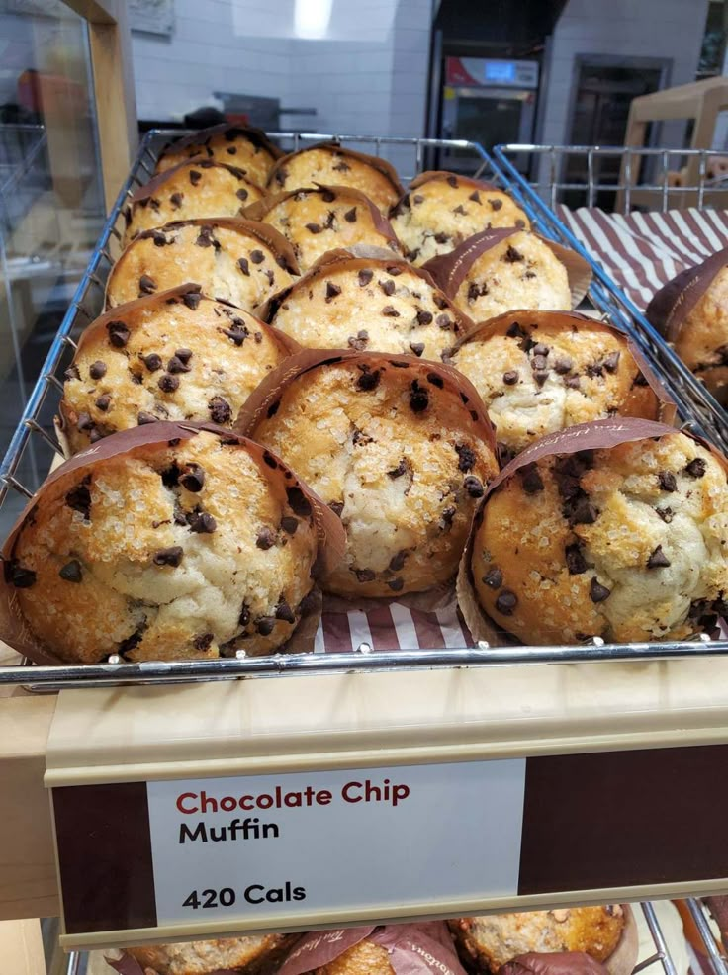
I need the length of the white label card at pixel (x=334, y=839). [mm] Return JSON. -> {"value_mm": 102}
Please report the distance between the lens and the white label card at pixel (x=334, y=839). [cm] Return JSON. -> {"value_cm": 33.1}
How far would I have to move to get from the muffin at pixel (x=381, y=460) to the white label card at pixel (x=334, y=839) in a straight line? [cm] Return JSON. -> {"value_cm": 12.9}
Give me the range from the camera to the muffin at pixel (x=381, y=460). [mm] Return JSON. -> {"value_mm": 404}
